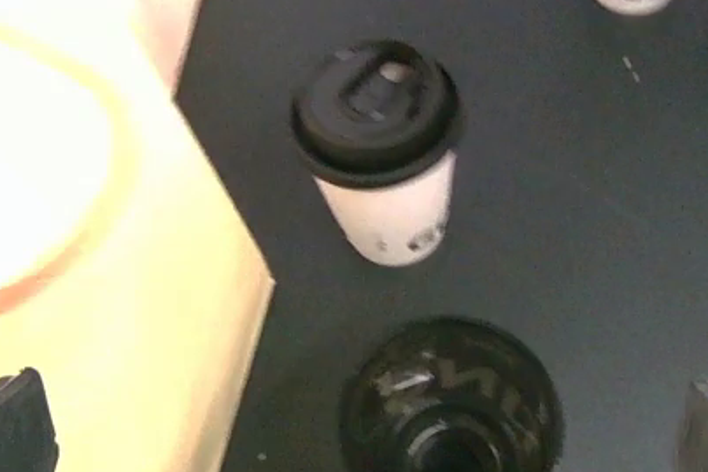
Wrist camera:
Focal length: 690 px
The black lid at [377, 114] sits 32.5 cm from the camera.
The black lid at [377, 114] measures 7.9 cm across.
